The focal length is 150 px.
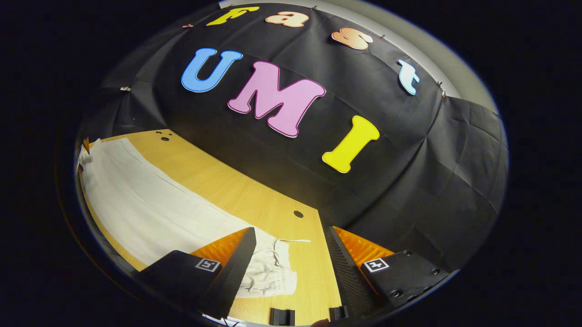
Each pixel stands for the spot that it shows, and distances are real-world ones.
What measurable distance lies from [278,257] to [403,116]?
34.04 inches

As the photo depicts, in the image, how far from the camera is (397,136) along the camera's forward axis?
0.581 meters

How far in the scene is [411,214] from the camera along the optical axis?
59.1 cm

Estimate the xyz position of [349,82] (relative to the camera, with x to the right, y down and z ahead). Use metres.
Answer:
(0.257, -0.426, 0.508)

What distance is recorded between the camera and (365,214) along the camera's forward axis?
79.3cm

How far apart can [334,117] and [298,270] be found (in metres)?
0.654

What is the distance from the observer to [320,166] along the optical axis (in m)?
0.683

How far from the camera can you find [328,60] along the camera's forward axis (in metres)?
0.472

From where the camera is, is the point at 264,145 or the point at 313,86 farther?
the point at 264,145

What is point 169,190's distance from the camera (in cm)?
34.7

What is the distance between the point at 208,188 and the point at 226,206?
4.55 inches

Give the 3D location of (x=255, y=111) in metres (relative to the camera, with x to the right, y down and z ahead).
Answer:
(-0.157, -0.278, 0.577)

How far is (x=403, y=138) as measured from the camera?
0.581 m

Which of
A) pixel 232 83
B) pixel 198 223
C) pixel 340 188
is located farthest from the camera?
pixel 340 188

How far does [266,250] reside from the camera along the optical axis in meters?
0.351

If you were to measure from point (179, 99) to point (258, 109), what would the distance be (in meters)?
0.497

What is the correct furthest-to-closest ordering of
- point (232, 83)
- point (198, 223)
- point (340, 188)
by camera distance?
point (340, 188) > point (232, 83) > point (198, 223)

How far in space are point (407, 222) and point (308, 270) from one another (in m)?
0.674

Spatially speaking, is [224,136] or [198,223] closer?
[198,223]

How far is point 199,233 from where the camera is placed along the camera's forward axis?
0.288 meters

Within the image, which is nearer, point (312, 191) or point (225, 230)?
point (225, 230)

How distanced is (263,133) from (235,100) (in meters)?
0.224

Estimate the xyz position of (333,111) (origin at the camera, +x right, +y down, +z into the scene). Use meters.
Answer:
(0.176, -0.272, 0.567)
